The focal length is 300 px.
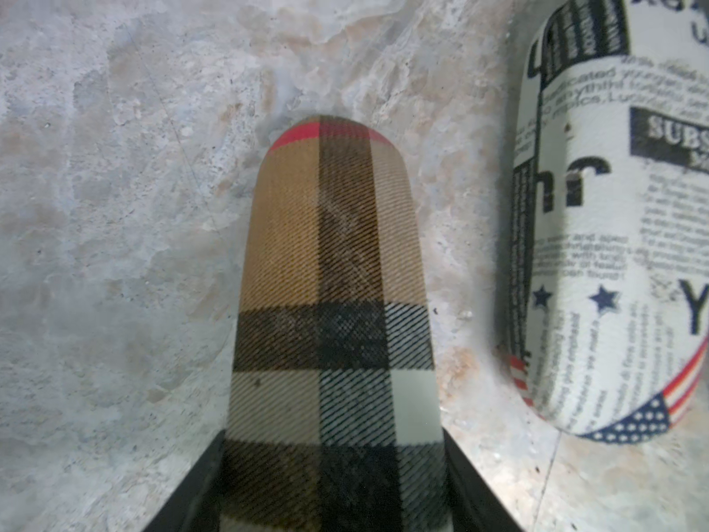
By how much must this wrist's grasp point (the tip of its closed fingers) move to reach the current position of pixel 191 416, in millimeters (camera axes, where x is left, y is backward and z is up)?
(65, -32, -11)

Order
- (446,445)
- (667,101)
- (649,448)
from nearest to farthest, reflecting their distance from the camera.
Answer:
(446,445), (667,101), (649,448)

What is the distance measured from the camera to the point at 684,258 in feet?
0.355

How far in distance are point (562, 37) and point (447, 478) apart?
0.150 metres

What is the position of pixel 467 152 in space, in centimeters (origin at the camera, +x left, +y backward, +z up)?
(-5.2, -14.5, 4.9)

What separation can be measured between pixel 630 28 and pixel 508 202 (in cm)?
6.4

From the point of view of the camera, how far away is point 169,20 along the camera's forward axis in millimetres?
142

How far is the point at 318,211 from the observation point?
0.315 ft

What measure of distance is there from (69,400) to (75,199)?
0.285ft

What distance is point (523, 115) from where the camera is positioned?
0.134 meters

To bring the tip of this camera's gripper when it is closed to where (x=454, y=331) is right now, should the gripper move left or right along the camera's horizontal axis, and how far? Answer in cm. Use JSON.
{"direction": "right", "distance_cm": 5.2}

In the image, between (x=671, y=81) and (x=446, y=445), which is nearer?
(x=446, y=445)

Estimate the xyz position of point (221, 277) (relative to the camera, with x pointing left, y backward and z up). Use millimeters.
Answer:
(61, -132, -5)

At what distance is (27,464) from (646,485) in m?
0.269

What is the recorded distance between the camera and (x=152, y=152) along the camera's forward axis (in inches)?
5.29

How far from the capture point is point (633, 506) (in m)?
0.130

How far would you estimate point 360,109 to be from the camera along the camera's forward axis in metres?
0.146

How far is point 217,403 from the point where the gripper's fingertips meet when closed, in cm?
6.3

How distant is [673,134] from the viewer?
0.365 feet

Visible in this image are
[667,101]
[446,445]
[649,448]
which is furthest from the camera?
[649,448]

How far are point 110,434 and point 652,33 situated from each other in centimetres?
25.9

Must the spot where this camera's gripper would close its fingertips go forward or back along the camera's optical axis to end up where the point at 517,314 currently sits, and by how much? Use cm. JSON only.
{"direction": "forward", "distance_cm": 2.7}

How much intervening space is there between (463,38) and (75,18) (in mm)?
191

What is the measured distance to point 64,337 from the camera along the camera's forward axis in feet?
0.412

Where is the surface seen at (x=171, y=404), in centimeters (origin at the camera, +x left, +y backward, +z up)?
(8.2, -12.6, -5.8)

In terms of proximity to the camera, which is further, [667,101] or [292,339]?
[667,101]
